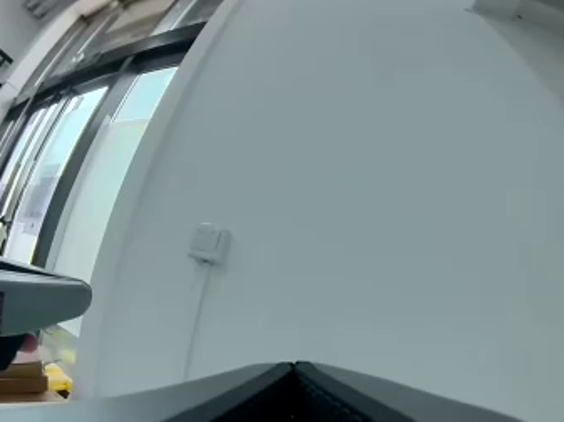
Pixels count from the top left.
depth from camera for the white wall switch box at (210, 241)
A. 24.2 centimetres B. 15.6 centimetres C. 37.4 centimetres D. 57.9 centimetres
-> D. 57.9 centimetres
